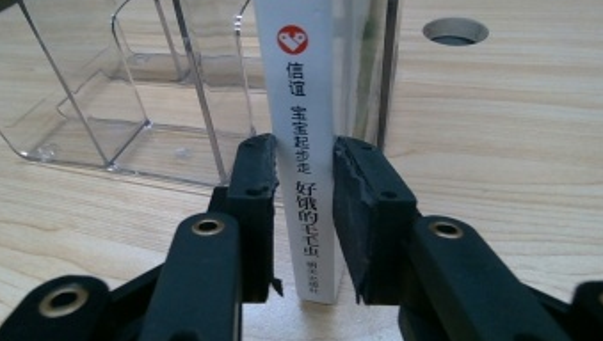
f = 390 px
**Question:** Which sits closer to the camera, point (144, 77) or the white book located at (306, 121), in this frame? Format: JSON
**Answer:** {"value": "white book located at (306, 121)"}

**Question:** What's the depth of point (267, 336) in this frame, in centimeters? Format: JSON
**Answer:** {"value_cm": 16.0}

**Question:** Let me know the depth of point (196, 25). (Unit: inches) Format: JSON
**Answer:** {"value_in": 5.9}

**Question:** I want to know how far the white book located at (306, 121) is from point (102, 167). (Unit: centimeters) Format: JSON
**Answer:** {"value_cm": 19.4}

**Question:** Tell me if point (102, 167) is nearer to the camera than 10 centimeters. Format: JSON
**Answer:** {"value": false}

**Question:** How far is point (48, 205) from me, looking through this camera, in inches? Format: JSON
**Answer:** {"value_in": 8.7}

